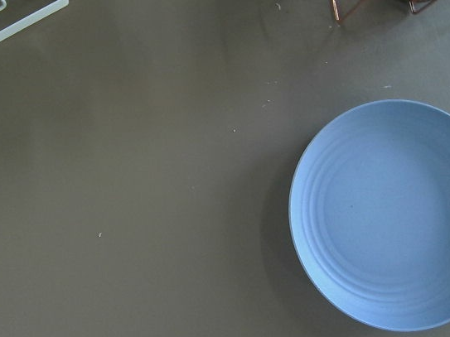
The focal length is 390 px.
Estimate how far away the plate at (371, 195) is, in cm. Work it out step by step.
Real size ≈ 21.7 cm
Edge pixels: (371, 103), (371, 324)
Size in the image = 324 - 103 = 221 px
Depth = focal length * real size / size in the image = 390 * 21.7 / 221 = 38.3 cm
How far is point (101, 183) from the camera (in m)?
0.387
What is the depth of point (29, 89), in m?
0.392
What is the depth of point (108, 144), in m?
0.391
